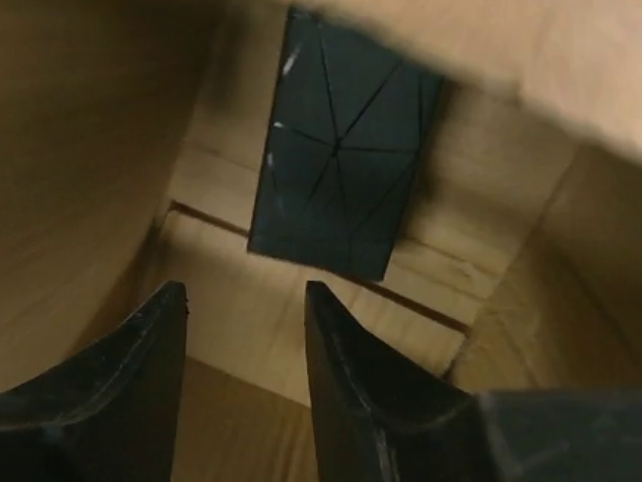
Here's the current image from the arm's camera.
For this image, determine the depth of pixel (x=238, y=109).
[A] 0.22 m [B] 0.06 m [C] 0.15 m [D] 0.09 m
[A]
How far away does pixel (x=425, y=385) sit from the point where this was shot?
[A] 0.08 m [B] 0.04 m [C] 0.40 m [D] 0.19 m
[A]
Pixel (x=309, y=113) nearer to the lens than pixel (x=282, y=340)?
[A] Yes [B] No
[A]
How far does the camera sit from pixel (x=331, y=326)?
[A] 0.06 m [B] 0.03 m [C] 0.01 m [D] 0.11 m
[D]
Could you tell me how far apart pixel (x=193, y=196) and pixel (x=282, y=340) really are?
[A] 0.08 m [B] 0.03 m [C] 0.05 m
[A]
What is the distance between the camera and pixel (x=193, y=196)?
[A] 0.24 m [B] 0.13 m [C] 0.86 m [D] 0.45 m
[A]
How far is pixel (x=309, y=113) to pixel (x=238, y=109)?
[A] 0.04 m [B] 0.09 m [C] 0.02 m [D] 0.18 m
[A]
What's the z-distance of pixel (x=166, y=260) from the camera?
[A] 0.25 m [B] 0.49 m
[A]
